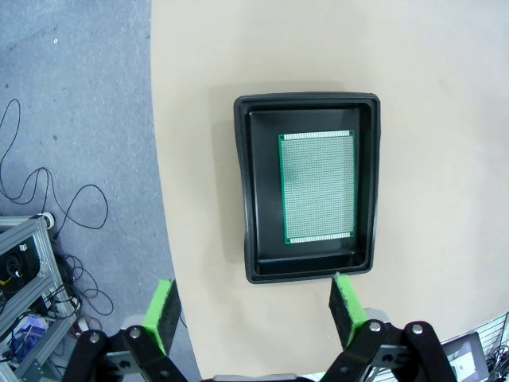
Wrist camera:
**Question:** To pick up the pale green board, how wide is it across? (in cm) Just the number.
**Answer:** 8.1

